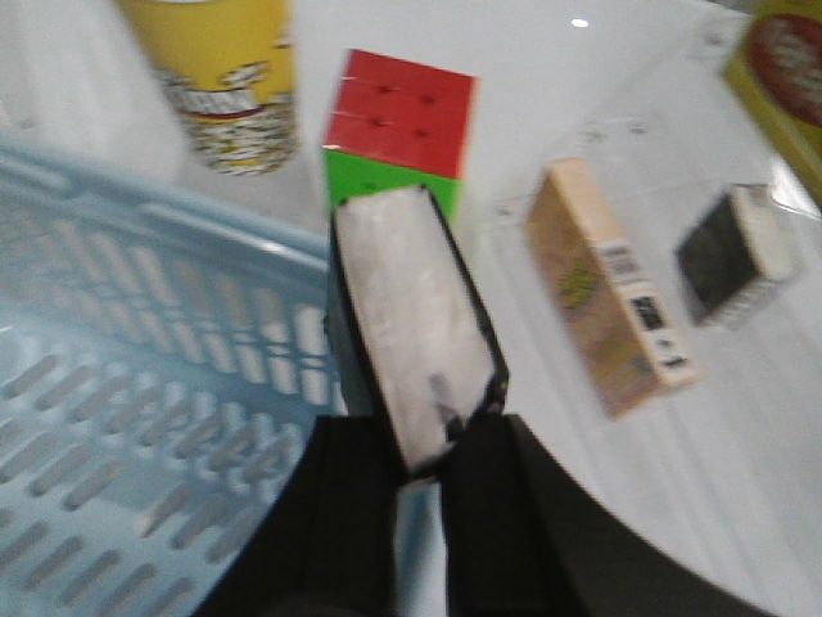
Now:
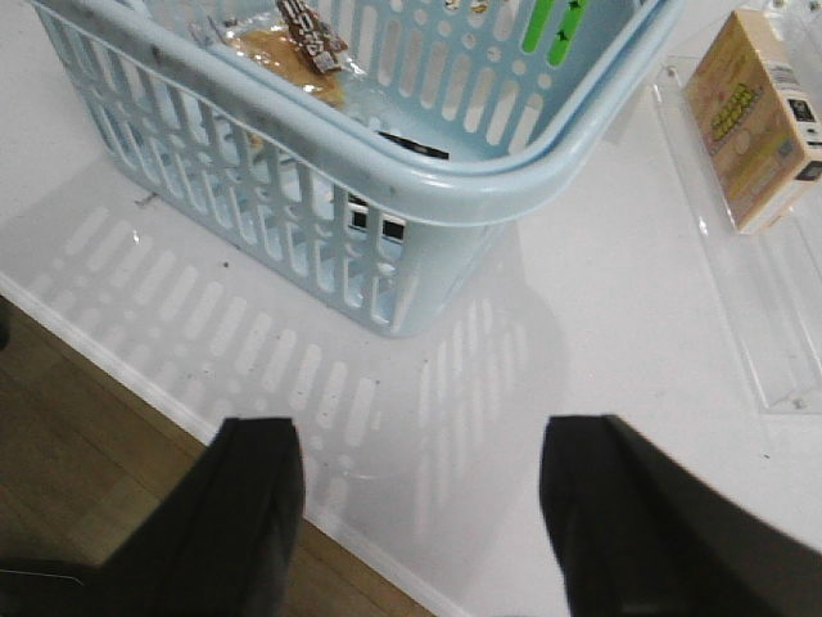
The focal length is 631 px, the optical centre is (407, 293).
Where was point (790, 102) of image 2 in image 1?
[634, 303]
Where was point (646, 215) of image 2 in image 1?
hidden
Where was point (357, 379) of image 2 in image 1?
out of view
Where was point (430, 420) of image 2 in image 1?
out of view
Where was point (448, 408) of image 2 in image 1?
out of view
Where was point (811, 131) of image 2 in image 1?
[664, 344]
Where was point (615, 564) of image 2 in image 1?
on the gripper
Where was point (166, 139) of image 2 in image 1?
out of view
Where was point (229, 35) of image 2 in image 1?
out of view
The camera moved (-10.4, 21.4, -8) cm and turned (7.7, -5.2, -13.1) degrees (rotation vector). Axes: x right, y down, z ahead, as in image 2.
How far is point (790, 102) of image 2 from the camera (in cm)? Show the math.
Same point in image 1: (634, 303)
Lens distortion: small
Corrected for the turn = (634, 303) rotated by (-7.7, 5.2, 13.1) degrees = (686, 451)
Parallax in y = 451 − 102 = 349 px
Pixels from centre = 451 − 293 = 158 px
Depth = (focal length × move down − pixels from centre × move ahead) / parallax = (631 × 21.4 − 158 × (-8)) / 349 = (13503.4 − (-1264)) / 349 = 14767.4 / 349 = 42.3 cm
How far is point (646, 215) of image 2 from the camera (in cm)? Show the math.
Same point in image 1: hidden, so can't triangulate
Depth by eye ≈ 47.8 cm
